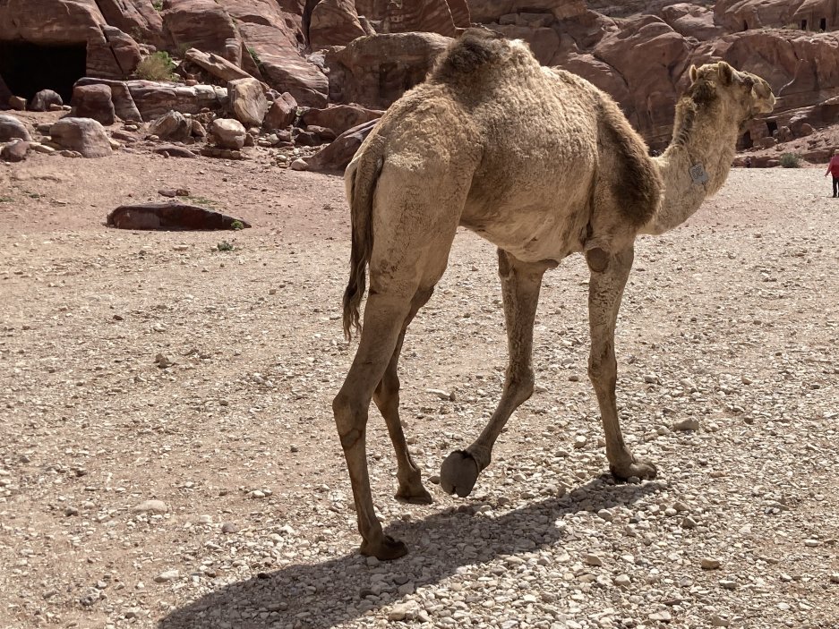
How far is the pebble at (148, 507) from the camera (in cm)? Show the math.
Edge pixels: (134, 507), (167, 507)
Physical size ≈ 19.4 cm
Size in pixels = 167 - 134 = 33 px
Focal length ≈ 860 px
Distance = focal length · physical size / size in pixels = 860 · 19.4 / 33 = 505.6 cm
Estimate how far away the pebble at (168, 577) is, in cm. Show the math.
Edge pixels: (154, 578), (180, 574)
Physical size ≈ 12.9 cm
Size in pixels = √((180 - 154)² + (578 - 574)²) = 26 px
Distance = focal length · physical size / size in pixels = 860 · 12.9 / 26 = 426.7 cm
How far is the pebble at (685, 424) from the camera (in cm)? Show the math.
Edge pixels: (673, 424), (699, 424)
Physical size ≈ 17.8 cm
Size in pixels = 699 - 673 = 26 px
Distance = focal length · physical size / size in pixels = 860 · 17.8 / 26 = 588.8 cm
